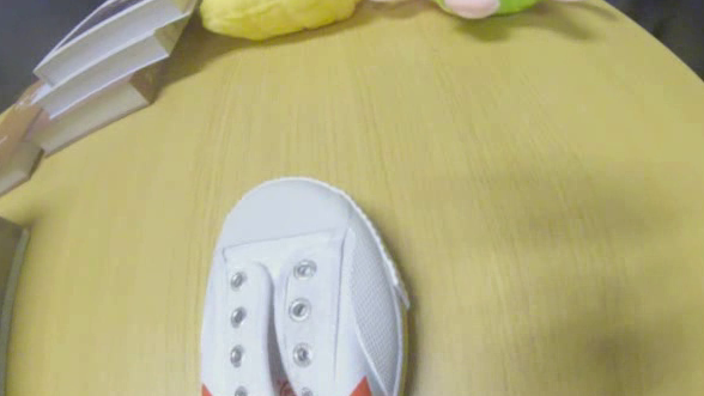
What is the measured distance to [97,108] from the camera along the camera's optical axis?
353 millimetres

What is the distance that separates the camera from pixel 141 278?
0.24 m

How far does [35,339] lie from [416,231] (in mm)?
327

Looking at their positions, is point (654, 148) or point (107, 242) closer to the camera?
point (654, 148)

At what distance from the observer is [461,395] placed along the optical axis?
0.519 feet

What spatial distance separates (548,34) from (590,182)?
0.19 metres

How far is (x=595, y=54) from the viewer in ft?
0.92

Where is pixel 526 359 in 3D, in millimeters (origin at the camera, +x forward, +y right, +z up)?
(162, 86, -86)

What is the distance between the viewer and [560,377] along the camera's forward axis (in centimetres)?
15.3

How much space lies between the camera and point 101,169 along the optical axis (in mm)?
330

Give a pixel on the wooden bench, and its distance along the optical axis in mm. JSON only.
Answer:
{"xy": [571, 215], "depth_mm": 204}

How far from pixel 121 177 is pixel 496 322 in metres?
0.33

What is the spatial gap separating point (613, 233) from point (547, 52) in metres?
0.20

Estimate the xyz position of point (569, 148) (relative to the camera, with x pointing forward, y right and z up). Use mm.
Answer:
(231, 139, 46)

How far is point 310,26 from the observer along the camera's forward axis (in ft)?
1.19

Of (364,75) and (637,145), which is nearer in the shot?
(637,145)

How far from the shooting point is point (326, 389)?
12.5 centimetres

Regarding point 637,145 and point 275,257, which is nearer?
point 275,257
